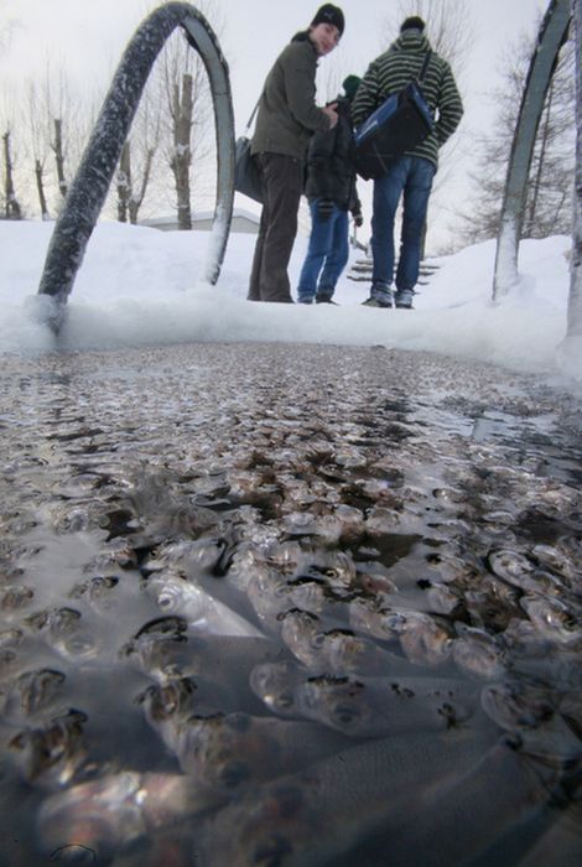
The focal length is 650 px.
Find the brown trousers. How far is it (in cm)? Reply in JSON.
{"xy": [276, 227], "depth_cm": 391.8}
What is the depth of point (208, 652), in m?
0.991
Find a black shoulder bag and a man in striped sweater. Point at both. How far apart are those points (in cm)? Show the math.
Black shoulder bag: at (247, 165), depth ≈ 414.8 cm
Man in striped sweater: at (406, 165), depth ≈ 382.4 cm
Difference across the image ≈ 96.9 cm
Depth difference = 414.8 - 382.4 = 32.4 cm
Straight-line distance = √(difference across the image² + depth difference²) = √(96.9² + 32.4²) = 102.2 cm
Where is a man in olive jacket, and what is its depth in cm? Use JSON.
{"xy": [287, 148], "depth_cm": 377.9}
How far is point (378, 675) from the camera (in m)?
0.979
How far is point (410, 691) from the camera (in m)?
0.971
